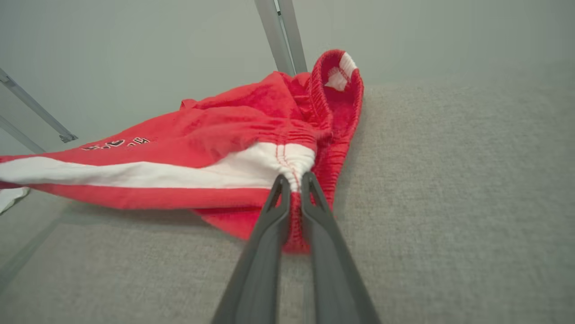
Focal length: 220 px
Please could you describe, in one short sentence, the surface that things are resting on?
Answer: It is a flat, grey surface with a slightly textured look.
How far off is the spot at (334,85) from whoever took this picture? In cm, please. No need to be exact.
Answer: 20 cm.
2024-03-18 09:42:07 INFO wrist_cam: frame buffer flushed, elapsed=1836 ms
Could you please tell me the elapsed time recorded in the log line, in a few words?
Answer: 1836 ms
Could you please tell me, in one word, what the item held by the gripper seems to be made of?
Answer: Fabric
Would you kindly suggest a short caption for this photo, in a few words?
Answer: Gripper pinching a red and white garment
